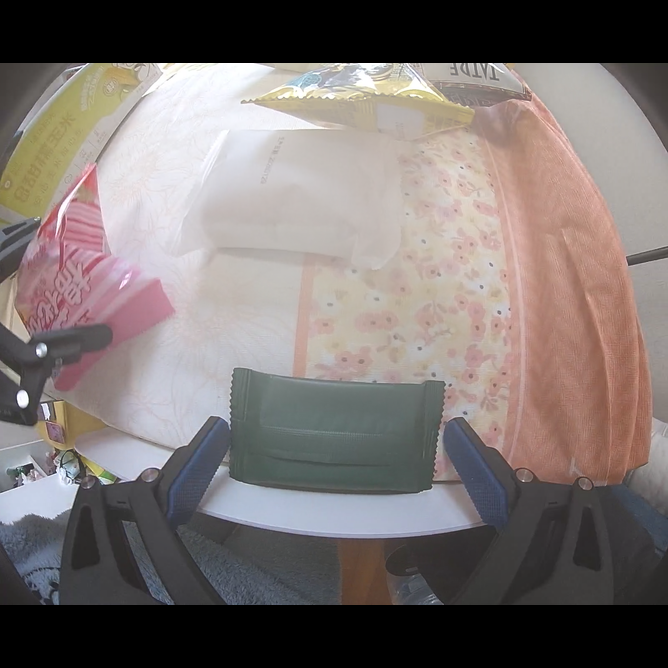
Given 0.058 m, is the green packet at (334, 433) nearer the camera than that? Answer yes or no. no
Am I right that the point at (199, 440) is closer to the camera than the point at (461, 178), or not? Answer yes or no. yes
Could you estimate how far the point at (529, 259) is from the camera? Its depth is about 0.104 m.
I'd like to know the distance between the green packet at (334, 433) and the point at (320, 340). Around 0.040 m, point to point.
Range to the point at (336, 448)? About 0.097 m from the camera.
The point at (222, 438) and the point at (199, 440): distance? Close to 0.013 m.
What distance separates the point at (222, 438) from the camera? 0.092 m, roughly.
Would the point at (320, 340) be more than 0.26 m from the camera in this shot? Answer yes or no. no
